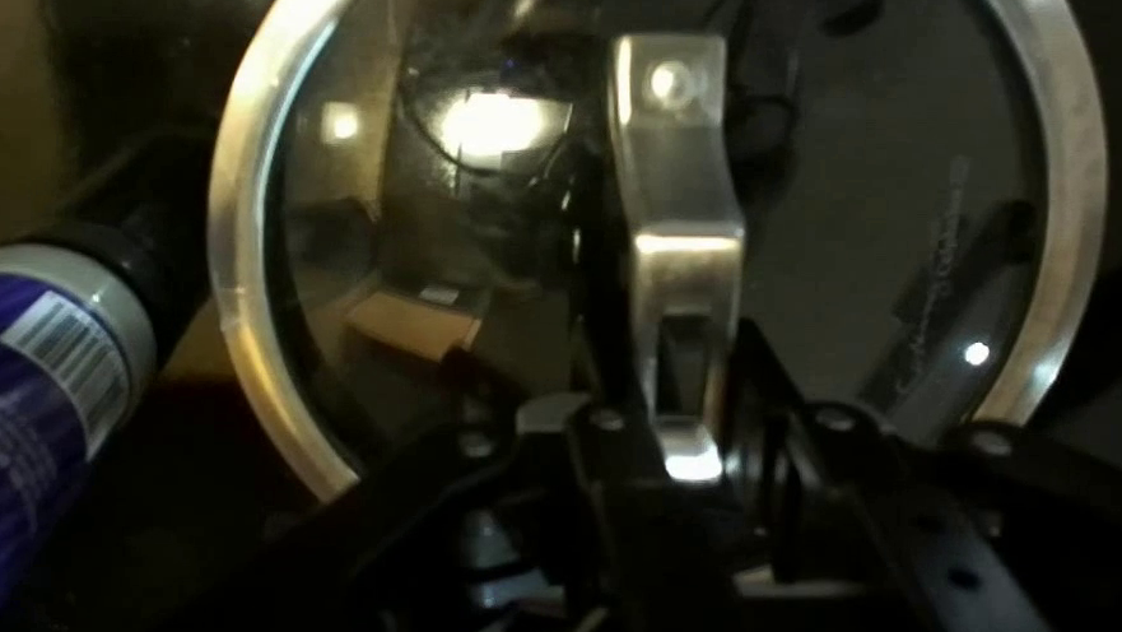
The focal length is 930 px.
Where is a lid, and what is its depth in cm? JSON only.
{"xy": [417, 140], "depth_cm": 18.6}
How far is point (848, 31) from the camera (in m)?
0.180
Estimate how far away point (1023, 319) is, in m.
0.195
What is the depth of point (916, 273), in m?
0.197
